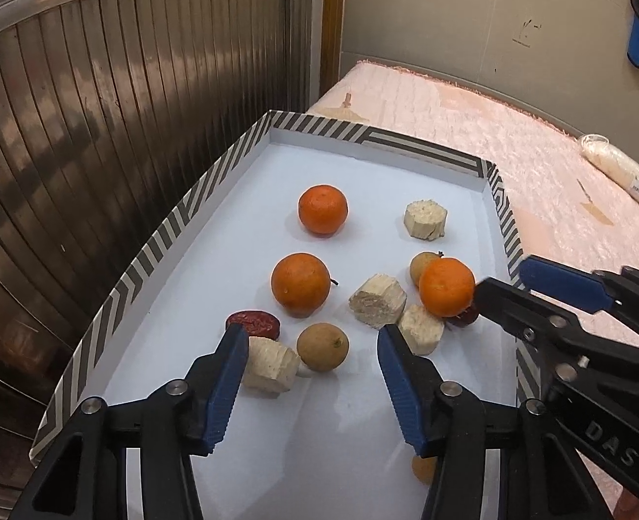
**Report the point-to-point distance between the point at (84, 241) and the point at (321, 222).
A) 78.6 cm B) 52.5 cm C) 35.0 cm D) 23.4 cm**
D

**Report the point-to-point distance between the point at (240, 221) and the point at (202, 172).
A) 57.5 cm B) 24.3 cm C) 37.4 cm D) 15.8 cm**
B

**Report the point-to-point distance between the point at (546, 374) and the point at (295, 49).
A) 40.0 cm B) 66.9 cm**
B

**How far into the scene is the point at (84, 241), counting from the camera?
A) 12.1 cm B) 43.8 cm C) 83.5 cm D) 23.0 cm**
D

